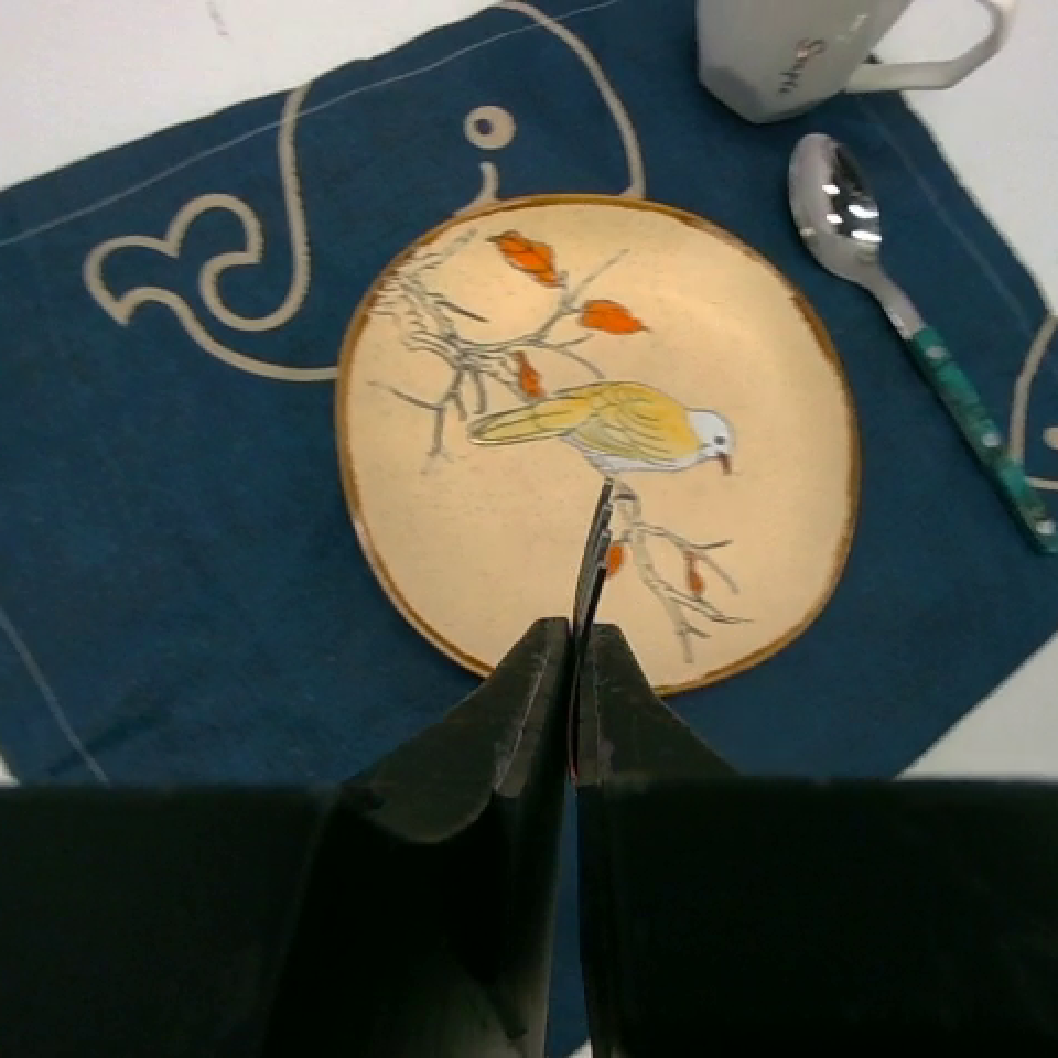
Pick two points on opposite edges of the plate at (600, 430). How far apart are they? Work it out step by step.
Real size: about 19.7 cm
Opposite edges: (337, 413), (861, 468)
Size in pixels = sqrt((861 - 337)^2 + (468 - 413)^2) = 527 px
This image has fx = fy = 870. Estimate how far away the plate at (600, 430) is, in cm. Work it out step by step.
Distance from the camera = focal length * real size / size in pixels = 870 * 19.7 / 527 = 32.5 cm
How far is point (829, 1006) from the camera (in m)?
0.03
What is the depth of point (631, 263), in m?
0.35
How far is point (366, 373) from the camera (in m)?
0.30
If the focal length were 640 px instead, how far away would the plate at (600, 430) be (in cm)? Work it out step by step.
Distance from the camera = focal length * real size / size in pixels = 640 * 19.7 / 527 = 23.9 cm
